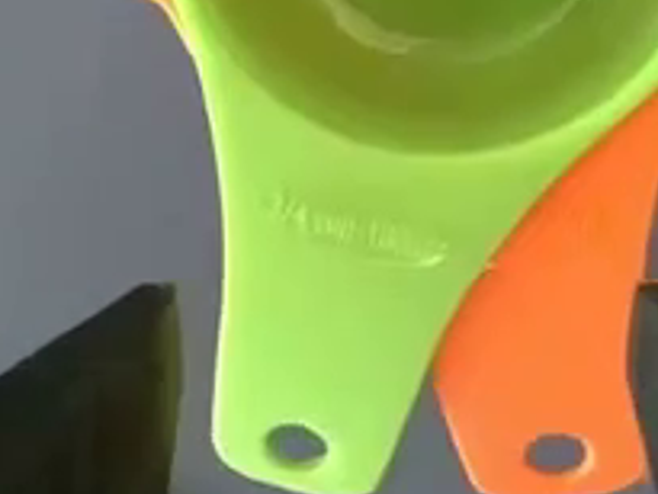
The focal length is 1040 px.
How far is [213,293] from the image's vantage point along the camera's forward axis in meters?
0.233

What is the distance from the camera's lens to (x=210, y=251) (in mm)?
230

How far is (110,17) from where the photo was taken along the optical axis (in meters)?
0.219

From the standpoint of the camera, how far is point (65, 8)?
0.723ft

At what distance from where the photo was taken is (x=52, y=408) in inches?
3.02

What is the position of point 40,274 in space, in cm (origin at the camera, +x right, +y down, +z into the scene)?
(-6.6, 0.6, 23.9)

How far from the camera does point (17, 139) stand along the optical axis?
9.09 inches

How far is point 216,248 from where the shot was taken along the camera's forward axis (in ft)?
0.754

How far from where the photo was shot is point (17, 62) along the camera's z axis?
226mm

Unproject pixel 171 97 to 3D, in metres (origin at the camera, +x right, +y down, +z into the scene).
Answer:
(-0.034, -0.032, 0.222)

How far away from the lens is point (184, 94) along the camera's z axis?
222 millimetres
